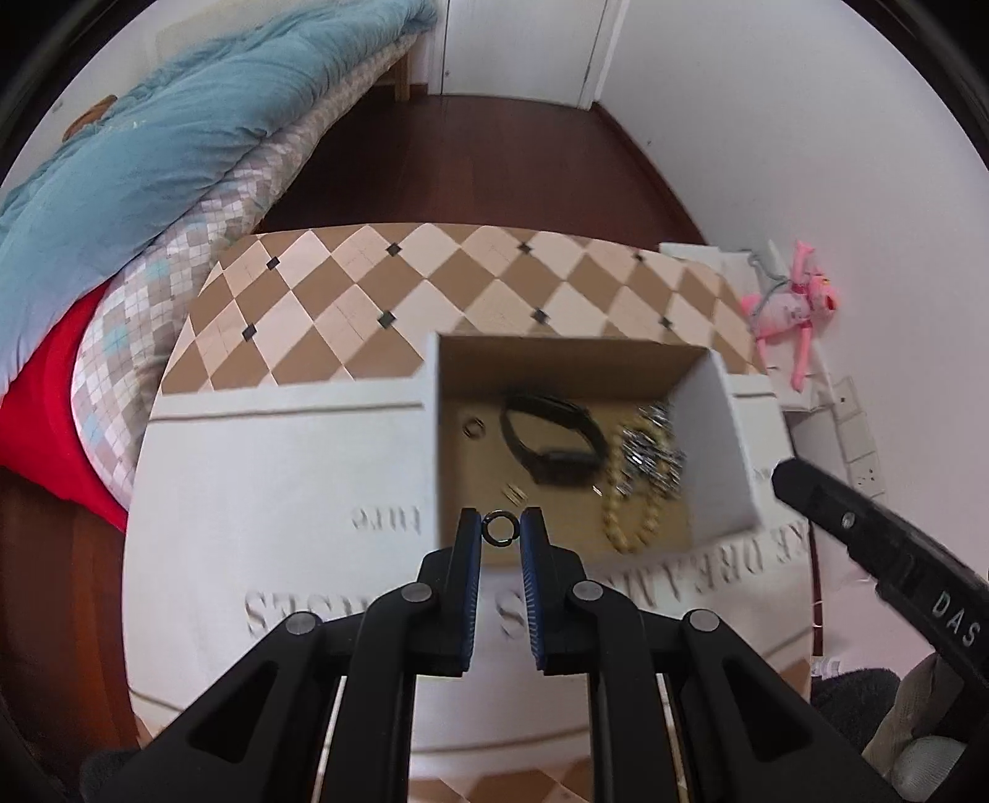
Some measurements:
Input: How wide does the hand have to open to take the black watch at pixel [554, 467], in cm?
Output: 6.6 centimeters.
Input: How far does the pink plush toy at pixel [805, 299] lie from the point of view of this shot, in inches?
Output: 23.0 inches.
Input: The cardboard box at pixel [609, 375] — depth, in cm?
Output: 24.0 centimeters.
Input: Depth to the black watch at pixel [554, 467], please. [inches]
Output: 8.6 inches.
